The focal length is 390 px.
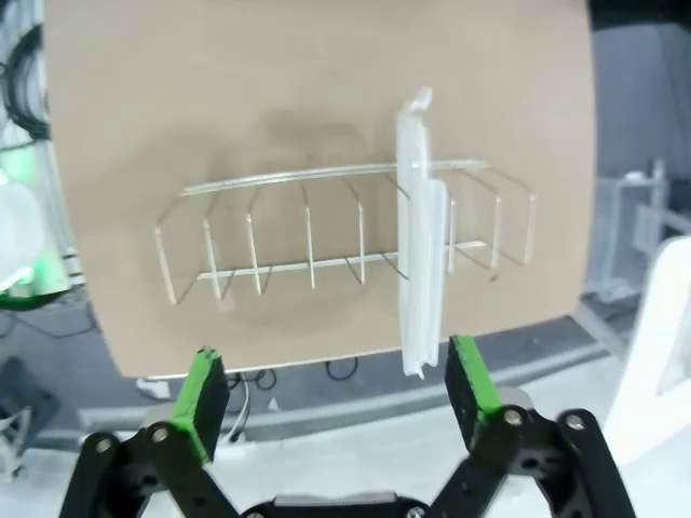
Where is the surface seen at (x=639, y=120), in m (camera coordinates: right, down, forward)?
(1.305, -0.655, 1.308)

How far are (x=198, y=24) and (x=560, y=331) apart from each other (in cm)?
187.8

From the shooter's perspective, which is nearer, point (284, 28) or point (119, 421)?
point (284, 28)

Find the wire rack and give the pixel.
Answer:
(310, 231)

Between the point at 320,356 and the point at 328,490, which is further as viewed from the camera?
the point at 328,490

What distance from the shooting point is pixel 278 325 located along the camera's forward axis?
417 millimetres

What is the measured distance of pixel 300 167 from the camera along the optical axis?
0.36 meters

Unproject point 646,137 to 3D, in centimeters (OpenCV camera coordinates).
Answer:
(136.5, -59.1, 134.3)

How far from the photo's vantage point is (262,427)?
1.58 metres

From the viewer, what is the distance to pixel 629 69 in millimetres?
1212

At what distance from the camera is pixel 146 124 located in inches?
12.59

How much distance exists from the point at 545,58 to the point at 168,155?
0.40 m

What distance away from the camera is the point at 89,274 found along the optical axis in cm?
36.3

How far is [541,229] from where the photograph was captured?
0.42m

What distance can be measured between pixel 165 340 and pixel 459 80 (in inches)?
16.33

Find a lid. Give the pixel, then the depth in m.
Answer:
(420, 239), 0.228 m

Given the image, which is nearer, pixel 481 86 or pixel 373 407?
pixel 481 86

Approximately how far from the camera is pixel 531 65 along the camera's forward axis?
0.35 metres

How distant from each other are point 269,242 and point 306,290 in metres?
0.07
